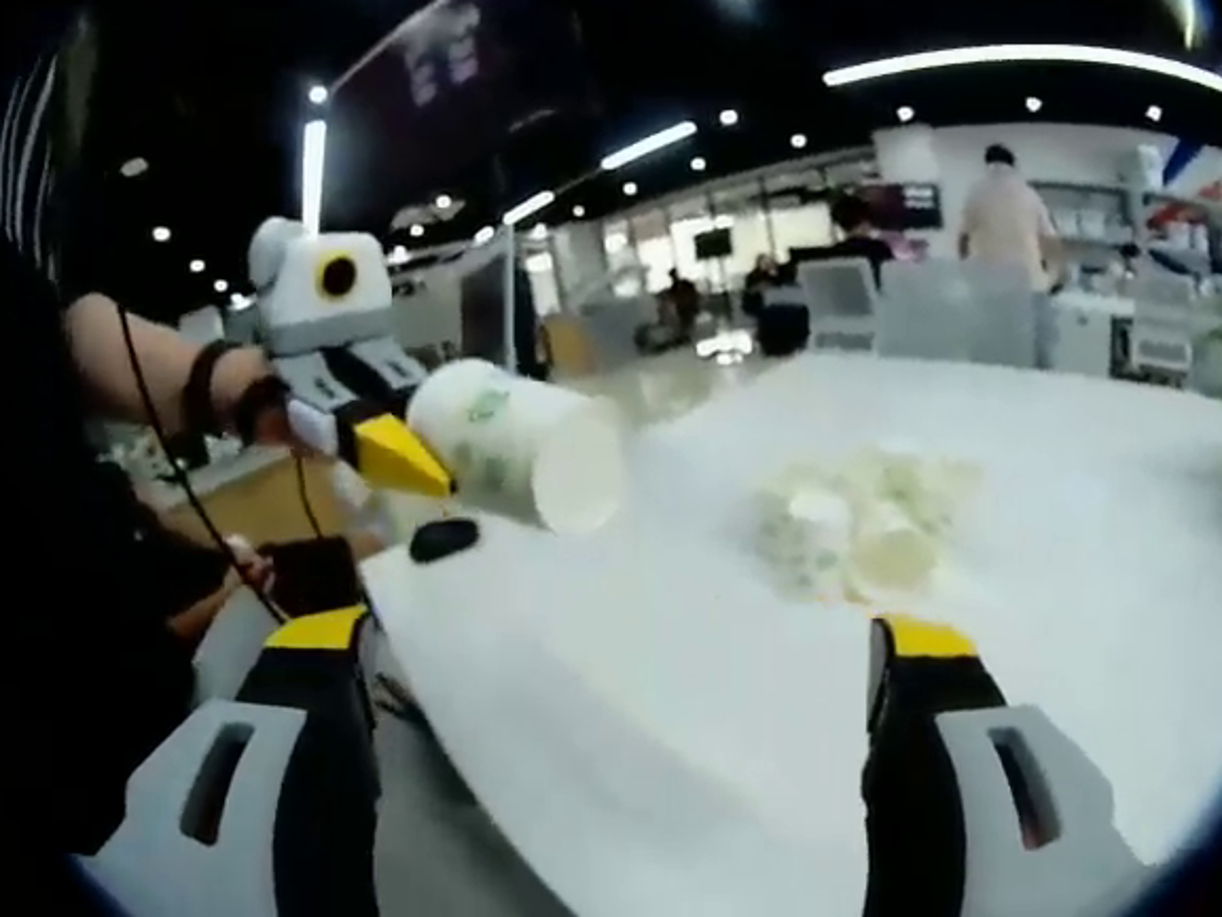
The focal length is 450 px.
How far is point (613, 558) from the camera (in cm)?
46.9
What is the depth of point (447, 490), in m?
0.17
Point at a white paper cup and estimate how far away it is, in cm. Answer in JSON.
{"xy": [532, 447], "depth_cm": 14.9}
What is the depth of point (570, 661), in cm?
33.0
